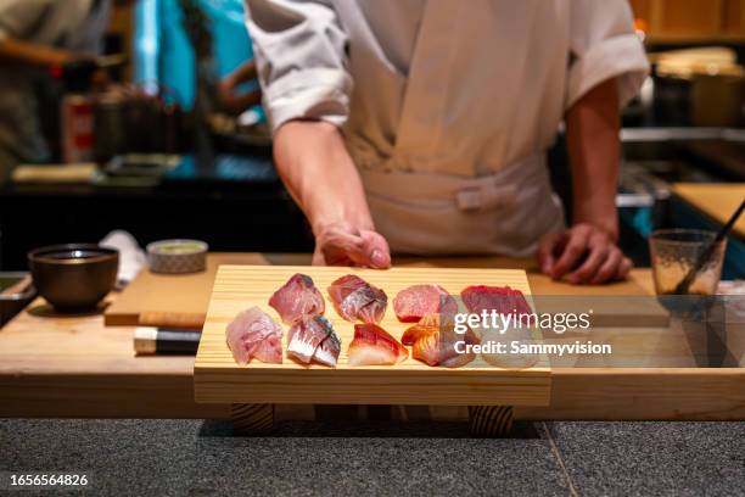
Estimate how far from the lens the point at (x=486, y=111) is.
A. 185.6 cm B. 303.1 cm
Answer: A
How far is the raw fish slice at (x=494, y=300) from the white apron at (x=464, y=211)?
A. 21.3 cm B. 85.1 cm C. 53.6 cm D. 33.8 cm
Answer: C
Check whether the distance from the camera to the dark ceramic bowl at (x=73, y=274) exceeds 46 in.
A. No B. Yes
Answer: B
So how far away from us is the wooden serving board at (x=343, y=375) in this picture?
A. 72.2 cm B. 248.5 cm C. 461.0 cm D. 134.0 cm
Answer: D
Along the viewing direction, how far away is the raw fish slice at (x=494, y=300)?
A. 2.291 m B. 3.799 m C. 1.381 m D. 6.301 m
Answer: C
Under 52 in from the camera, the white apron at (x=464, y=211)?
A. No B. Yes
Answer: A
